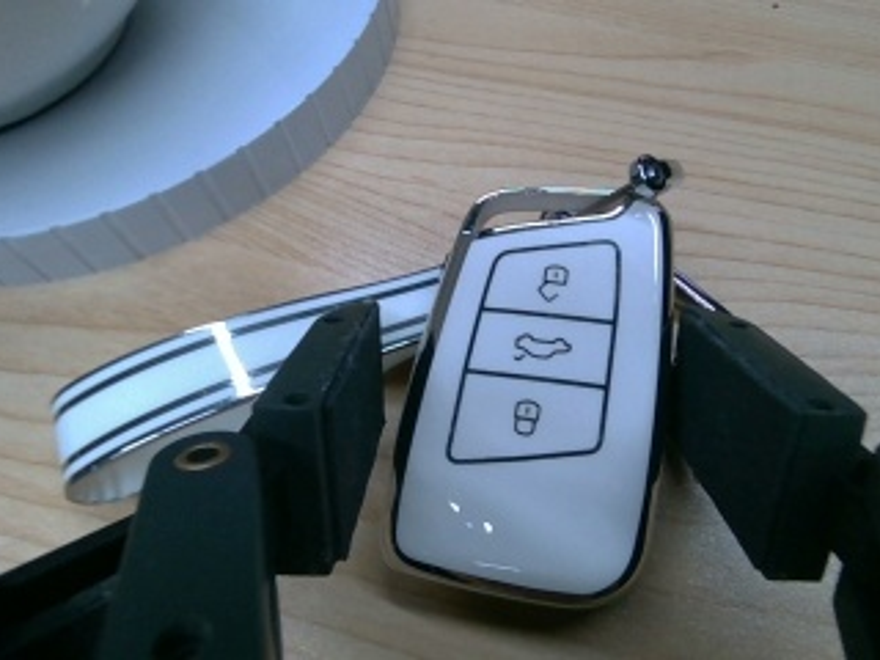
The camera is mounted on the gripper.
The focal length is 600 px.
- the white car key width, estimated: 4cm
- physical length of the white car key: 6cm
